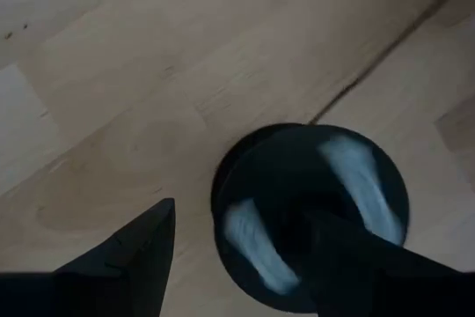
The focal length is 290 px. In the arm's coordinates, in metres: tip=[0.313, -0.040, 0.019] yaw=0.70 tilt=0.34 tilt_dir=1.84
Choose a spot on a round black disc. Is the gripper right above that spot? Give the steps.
Round black disc: pixel (308, 216)
Spot straight below the gripper: (231, 210)
Offset right in the image ≈ 0.018 m
Offset up in the image ≈ 0.003 m
Image right, in the arm's axes = (cos(yaw), sin(yaw)) = (cos(0.70), sin(0.70)) = (0.765, 0.644)
Image up, in the arm's axes = (-sin(yaw), cos(yaw)) = (-0.644, 0.765)
Move = offset right * image right + offset up * image up = 0.018 * (0.765, 0.644) + 0.003 * (-0.644, 0.765) = (0.012, 0.014) m
Target = tip + move = (0.313, -0.040) + (0.012, 0.014) = (0.325, -0.026) m
Distance to move = sqrt(0.012^2 + 0.014^2) = 0.018 m
Lined up (within 0.02 m)? 0.018 < 0.02, so yes
